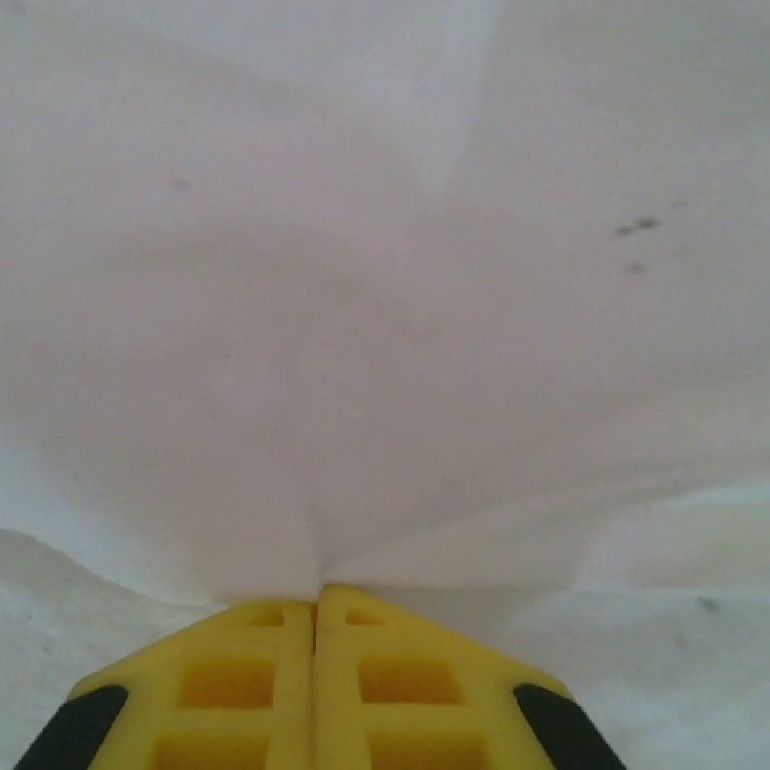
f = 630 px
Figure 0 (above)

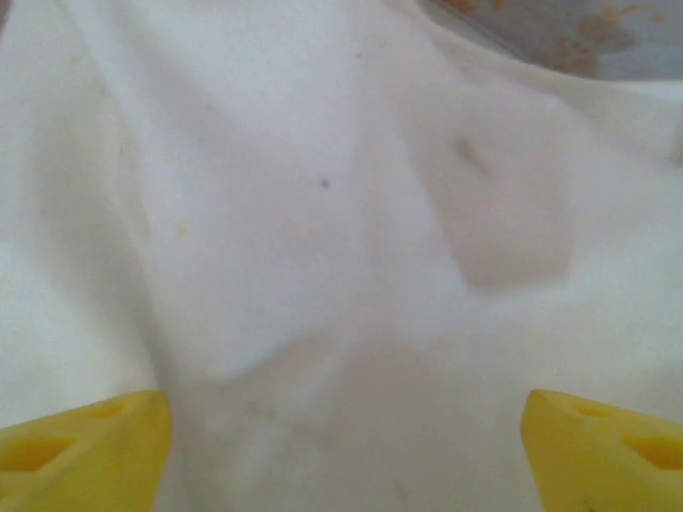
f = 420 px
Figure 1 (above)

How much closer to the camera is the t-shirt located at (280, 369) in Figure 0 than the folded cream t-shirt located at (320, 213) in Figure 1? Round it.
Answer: 0.02 metres
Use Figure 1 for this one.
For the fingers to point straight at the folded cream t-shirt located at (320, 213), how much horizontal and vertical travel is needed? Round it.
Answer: 0.01 metres left and 0.03 metres up
